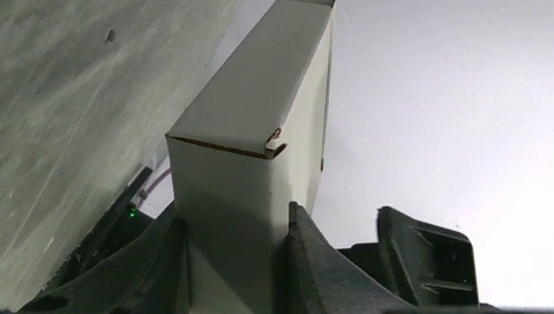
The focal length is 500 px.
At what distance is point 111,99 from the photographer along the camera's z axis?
0.818 feet

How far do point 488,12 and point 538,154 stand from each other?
0.760 feet

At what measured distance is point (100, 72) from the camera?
8.08 inches

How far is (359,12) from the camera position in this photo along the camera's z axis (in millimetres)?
694

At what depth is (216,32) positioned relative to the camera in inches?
21.26

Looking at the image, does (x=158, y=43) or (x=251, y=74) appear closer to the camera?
(x=251, y=74)

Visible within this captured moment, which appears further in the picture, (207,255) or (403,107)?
(403,107)

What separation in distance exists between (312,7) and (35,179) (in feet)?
0.427

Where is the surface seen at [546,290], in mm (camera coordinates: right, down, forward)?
(453, 224, 849)

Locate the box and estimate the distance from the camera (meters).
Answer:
(237,217), 0.116 meters

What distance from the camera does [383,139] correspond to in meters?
0.762

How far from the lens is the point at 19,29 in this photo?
11.9 cm

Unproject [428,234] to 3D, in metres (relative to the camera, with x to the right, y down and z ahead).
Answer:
(0.067, 0.034, 0.222)

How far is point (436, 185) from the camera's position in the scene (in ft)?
2.579

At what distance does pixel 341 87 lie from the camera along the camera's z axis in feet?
2.416

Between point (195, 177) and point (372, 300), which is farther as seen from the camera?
point (195, 177)

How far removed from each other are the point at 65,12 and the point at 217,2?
302mm

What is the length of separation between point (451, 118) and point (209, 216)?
686 mm
